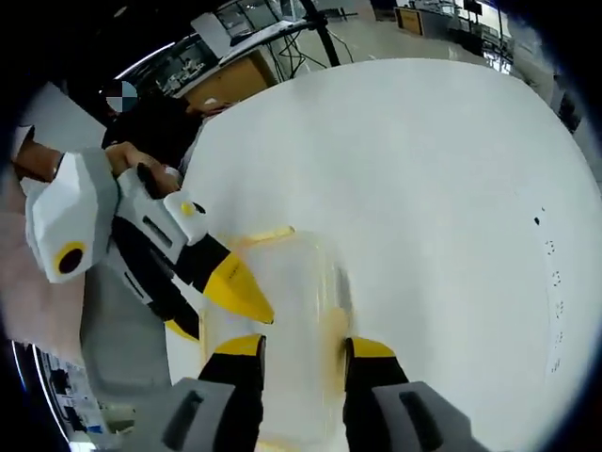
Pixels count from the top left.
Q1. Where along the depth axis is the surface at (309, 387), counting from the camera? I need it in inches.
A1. 6.2 inches.

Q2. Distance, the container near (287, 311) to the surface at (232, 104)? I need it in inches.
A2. 39.7 inches.

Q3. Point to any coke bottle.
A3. I can't tell, because I don't see any coke bottle.

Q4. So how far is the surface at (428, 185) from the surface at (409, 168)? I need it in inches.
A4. 1.3 inches.

